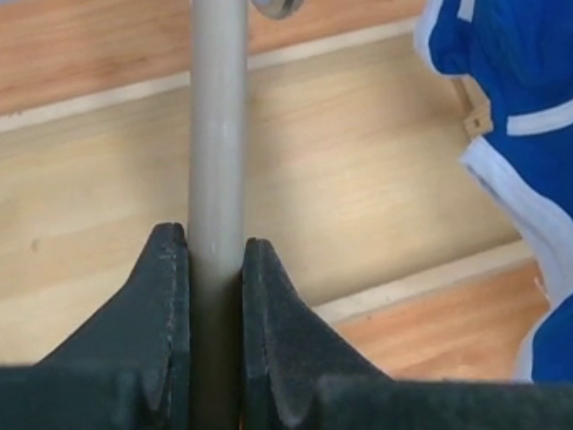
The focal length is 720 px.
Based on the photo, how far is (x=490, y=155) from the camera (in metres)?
0.386

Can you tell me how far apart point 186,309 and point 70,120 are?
0.515 m

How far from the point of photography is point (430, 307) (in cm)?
62.8

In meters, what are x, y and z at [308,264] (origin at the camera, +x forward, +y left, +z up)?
(0.618, -0.017, -0.041)

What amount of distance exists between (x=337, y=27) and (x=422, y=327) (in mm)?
296

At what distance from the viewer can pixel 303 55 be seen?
0.626 m

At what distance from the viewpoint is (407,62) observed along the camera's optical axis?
693mm

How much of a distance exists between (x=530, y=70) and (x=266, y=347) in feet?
0.931

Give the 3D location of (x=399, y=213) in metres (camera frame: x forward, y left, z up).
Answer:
(0.646, -0.098, 0.003)

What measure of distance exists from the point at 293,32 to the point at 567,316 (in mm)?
461

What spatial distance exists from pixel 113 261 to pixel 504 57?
0.360 m

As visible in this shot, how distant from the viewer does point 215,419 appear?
122 millimetres

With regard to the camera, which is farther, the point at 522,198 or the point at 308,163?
the point at 308,163

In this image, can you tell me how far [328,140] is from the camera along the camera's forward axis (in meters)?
0.655

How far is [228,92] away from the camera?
0.125 meters

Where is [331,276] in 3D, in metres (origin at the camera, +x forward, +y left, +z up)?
(0.619, -0.036, -0.051)

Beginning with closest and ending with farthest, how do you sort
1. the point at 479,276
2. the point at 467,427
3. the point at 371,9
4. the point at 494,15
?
the point at 467,427 < the point at 494,15 < the point at 479,276 < the point at 371,9

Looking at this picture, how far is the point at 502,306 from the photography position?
64.0cm

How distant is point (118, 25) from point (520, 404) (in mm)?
676

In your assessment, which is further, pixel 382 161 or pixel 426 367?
pixel 382 161

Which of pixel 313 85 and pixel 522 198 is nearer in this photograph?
pixel 522 198

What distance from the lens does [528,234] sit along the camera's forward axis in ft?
1.265

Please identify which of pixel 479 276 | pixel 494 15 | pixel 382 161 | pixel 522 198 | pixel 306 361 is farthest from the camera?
pixel 382 161
